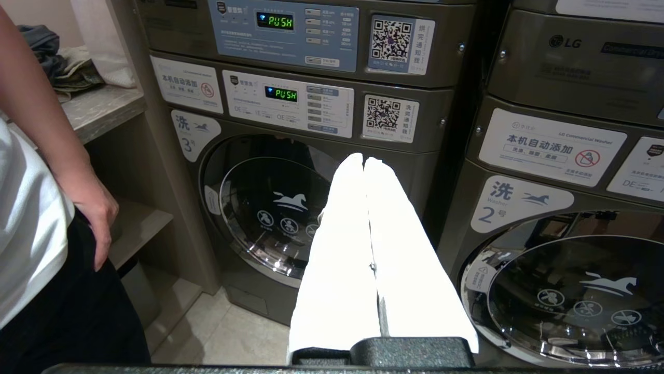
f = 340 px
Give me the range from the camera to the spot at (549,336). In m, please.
around 0.843 m
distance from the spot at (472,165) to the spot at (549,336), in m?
around 0.536 m
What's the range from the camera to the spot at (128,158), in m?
around 1.035 m
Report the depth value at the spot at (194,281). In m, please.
around 1.394 m
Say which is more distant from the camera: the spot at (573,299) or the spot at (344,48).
the spot at (573,299)
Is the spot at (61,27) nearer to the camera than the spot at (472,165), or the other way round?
the spot at (472,165)
